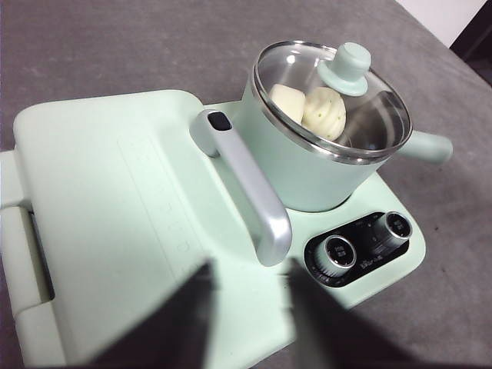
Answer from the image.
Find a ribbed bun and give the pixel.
<325, 114>

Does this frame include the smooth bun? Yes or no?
Yes

